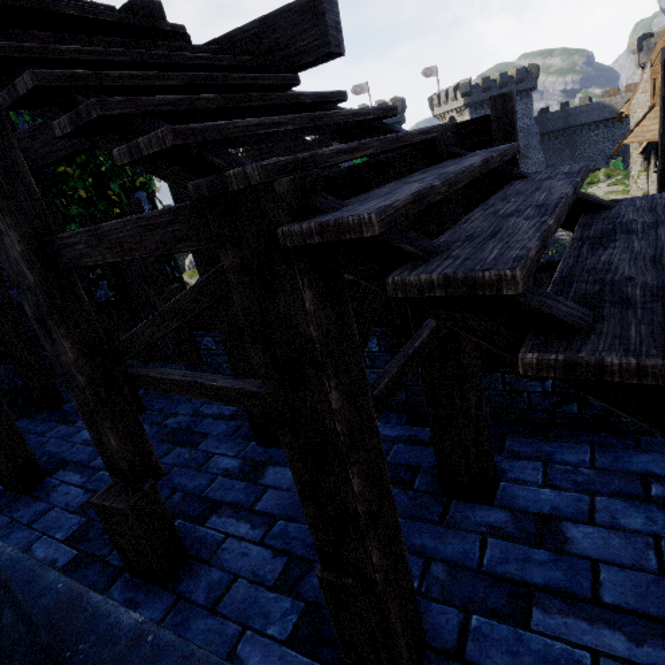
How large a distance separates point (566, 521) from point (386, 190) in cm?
266

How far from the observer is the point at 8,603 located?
1337 millimetres

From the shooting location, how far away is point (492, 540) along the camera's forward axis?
2945 mm

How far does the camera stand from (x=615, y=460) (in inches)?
133

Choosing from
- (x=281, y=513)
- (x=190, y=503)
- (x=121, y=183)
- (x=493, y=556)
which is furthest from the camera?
(x=121, y=183)

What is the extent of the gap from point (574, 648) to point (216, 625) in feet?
6.83

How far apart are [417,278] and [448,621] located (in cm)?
235

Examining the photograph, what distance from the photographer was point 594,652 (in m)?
2.27

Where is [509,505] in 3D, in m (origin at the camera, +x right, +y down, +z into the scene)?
(1.28, 1.26, 3.20)

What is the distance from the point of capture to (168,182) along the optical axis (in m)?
1.67

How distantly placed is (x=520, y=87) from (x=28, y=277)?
72637 mm

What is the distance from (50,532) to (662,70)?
593 cm

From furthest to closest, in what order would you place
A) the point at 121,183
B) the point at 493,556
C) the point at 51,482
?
the point at 121,183 → the point at 51,482 → the point at 493,556

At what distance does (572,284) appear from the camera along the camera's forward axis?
4.58ft

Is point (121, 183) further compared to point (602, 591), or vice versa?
point (121, 183)

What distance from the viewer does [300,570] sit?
10.1 ft

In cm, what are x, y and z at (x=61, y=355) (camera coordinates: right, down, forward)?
(-179, 15, 277)

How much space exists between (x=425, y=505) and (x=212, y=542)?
173 centimetres

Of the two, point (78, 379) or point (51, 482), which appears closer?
point (78, 379)

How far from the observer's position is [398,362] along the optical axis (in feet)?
7.09

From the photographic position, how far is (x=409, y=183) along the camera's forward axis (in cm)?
165

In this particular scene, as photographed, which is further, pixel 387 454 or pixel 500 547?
pixel 387 454

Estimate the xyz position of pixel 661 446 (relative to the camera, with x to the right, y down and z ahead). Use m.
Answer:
(2.52, 0.87, 3.41)
